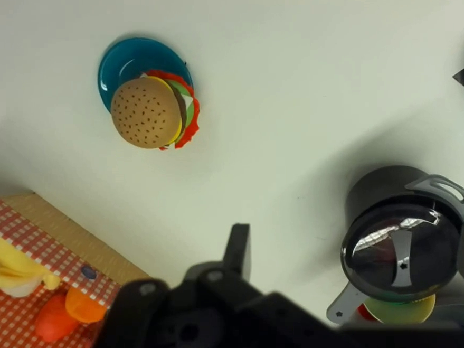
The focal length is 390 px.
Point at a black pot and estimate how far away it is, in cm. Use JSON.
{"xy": [408, 204], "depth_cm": 35.1}
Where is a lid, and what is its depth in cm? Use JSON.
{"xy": [401, 241], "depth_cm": 36.3}
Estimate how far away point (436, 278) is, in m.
0.382
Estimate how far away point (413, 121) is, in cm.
41.1
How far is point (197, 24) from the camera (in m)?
0.380
